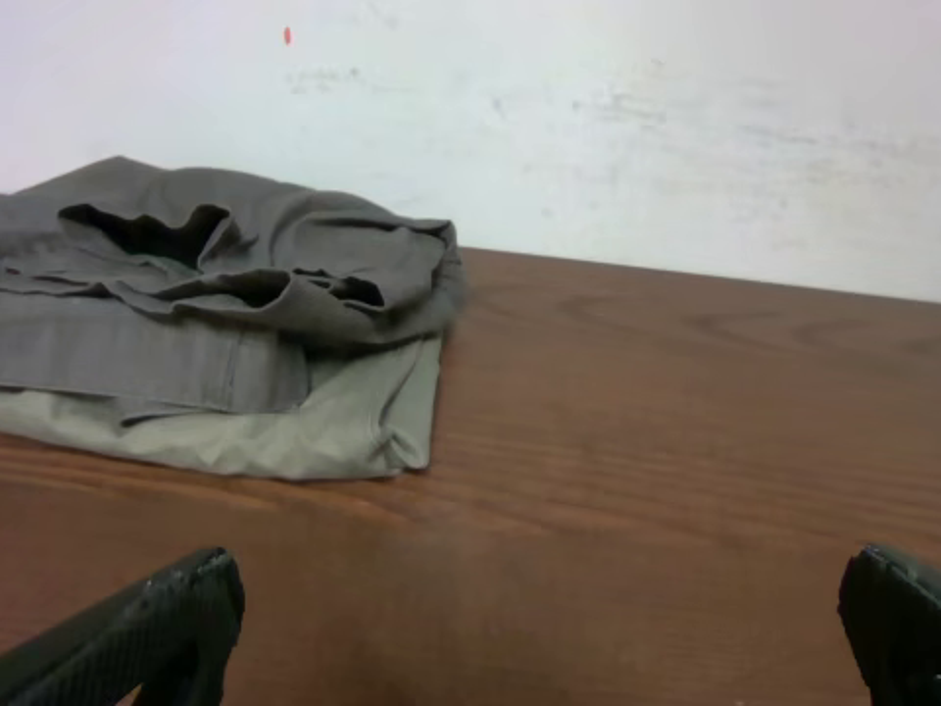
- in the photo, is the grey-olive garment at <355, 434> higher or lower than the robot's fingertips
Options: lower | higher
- higher
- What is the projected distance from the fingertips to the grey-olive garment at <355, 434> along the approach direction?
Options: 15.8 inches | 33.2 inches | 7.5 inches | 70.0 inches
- 7.5 inches
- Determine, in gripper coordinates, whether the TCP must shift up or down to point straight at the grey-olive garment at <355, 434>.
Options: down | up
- down
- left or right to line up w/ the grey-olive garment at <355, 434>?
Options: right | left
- left
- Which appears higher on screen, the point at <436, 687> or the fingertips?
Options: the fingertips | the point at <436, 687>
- the fingertips
